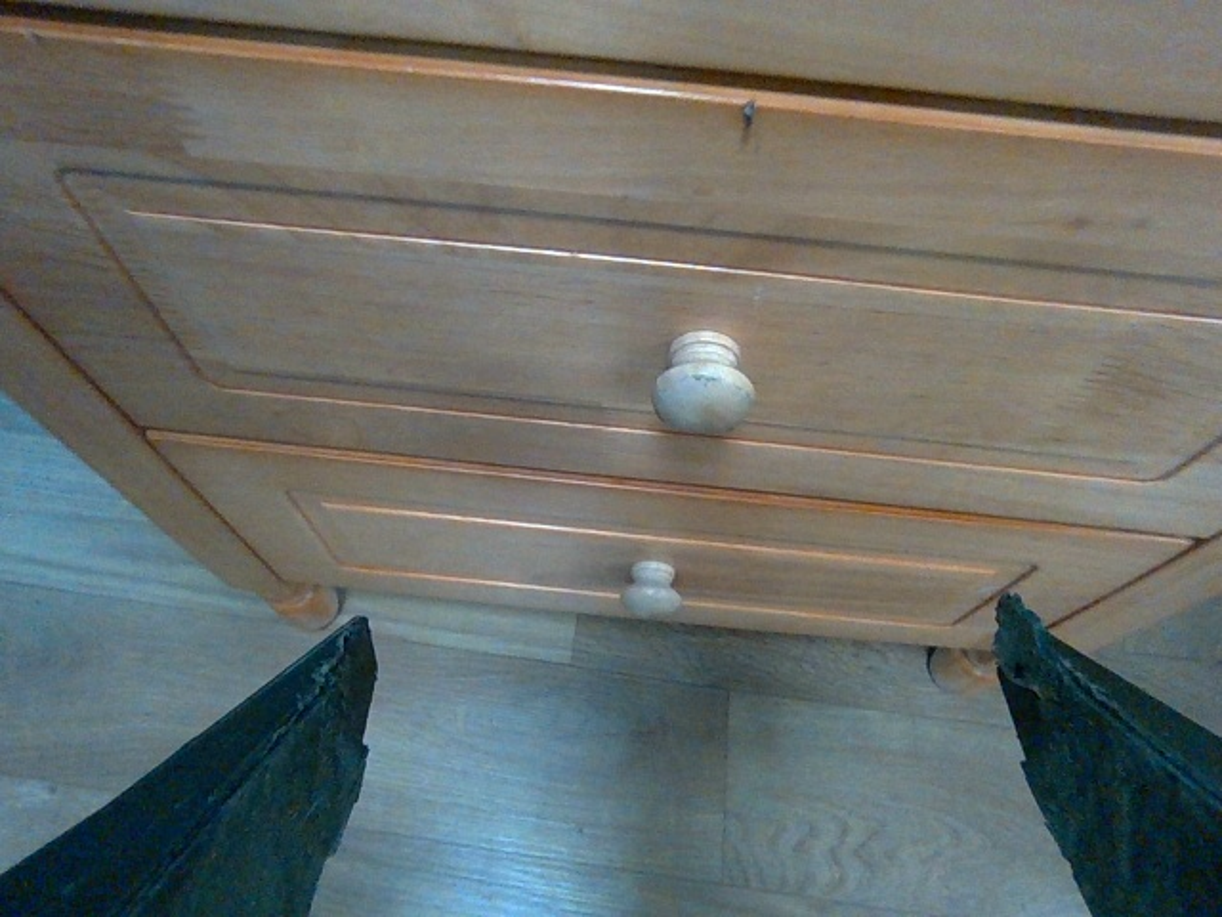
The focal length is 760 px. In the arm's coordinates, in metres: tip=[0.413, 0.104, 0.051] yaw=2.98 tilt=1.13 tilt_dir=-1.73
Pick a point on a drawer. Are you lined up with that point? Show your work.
Drawer: pixel (478, 533)
Spot straight below the gripper: (613, 903)
Gap right in the picture: about -0.061 m
Gap up in the picture: about 0.116 m
Picture right, in the arm's axes = (cos(yaw), sin(yaw)) = (cos(2.98), sin(2.98)) = (-0.987, 0.161)
Picture up, in the arm's axes = (-sin(yaw), cos(yaw)) = (-0.161, -0.987)
Move = gap right * picture right + gap up * picture up = -0.061 * (-0.987, 0.161) + 0.116 * (-0.161, -0.987) = (0.042, -0.124) m
New position = tip + move = (0.413, 0.104) + (0.042, -0.124) = (0.455, -0.020) m
Distance to move = sqrt(0.042^2 + (-0.124)^2) = 0.131 m
Lined up (within 0.02 m)? 0.131 >= 0.02, so no
